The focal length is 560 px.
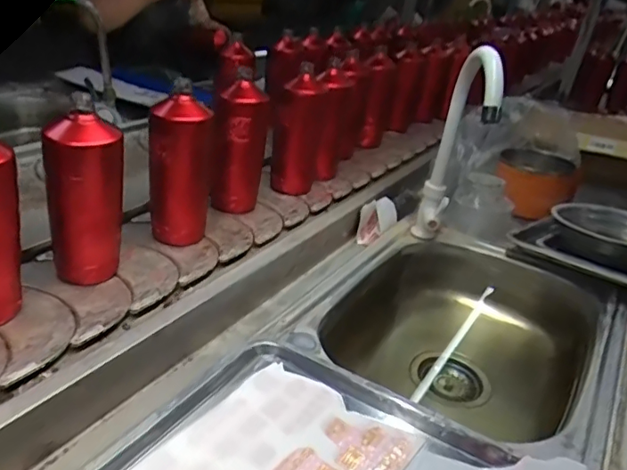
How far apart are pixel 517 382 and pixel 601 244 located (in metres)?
0.239

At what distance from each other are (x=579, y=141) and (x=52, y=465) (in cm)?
131.8

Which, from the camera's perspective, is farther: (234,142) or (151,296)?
(234,142)

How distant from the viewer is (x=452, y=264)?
962 mm

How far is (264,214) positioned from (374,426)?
432 millimetres

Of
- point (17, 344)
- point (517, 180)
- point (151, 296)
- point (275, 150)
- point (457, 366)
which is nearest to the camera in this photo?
point (17, 344)

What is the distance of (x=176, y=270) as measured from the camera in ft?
2.268

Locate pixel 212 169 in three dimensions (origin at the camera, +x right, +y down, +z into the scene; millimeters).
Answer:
(-154, -100, 838)

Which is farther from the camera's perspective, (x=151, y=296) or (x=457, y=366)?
(x=457, y=366)

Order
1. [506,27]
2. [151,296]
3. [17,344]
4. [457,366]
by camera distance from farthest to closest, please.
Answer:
[506,27], [457,366], [151,296], [17,344]

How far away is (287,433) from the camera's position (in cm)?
51.1

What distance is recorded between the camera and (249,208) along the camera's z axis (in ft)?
2.864

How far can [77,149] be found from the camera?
22.33 inches

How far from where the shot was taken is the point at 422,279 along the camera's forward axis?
0.974 metres

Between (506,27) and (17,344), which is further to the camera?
(506,27)

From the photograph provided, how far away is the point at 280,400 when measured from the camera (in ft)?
1.798

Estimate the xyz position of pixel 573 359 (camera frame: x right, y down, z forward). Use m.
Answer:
(0.374, 0.180, 0.832)

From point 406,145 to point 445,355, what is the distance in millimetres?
688

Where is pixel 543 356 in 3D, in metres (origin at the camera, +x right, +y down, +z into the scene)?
(0.337, 0.179, 0.841)

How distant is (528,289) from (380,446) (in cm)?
50.1

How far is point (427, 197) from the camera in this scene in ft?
3.024

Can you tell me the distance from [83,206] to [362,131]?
2.366ft

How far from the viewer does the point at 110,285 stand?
646 mm
